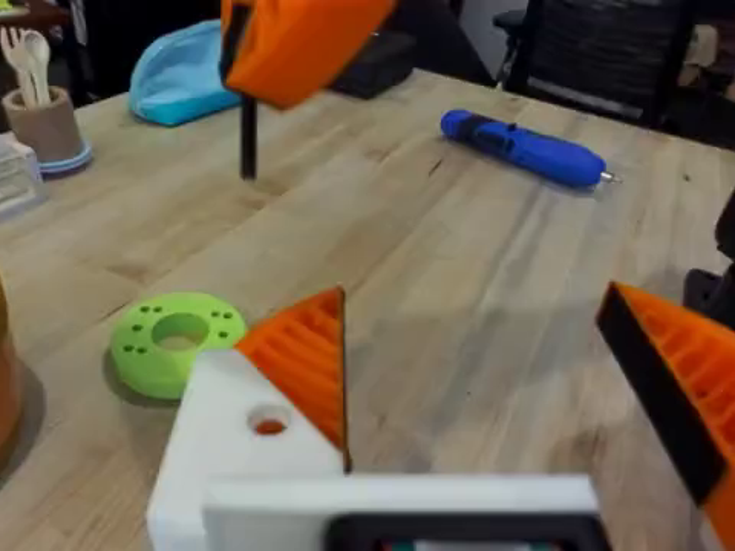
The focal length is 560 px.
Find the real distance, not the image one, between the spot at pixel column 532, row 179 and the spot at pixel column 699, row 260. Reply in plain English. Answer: About 7.6 in, straight-line.
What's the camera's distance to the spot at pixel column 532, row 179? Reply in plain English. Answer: 26.2 in from the camera.
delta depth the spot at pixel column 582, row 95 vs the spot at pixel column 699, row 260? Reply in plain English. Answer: 41.3 in more distance.
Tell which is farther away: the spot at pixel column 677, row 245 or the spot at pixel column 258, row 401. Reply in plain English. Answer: The spot at pixel column 677, row 245 is deeper.
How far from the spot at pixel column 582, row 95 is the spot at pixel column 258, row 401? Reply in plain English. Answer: I get 65.8 in.
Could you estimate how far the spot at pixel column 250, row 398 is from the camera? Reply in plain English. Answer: Maybe 6.6 in.
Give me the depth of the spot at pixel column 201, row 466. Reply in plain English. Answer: Maybe 5.7 in.
